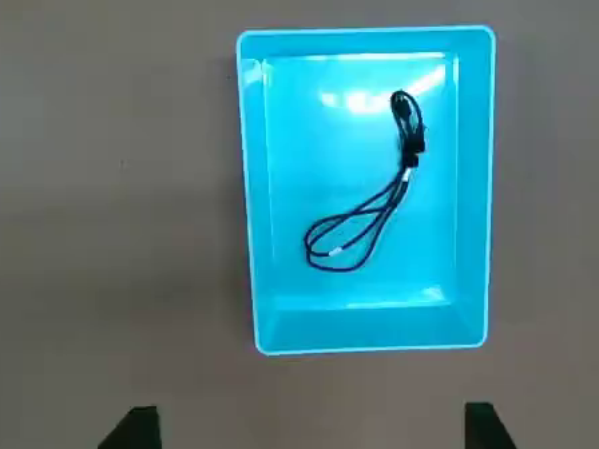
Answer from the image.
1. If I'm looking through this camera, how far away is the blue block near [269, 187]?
not in this picture
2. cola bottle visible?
no
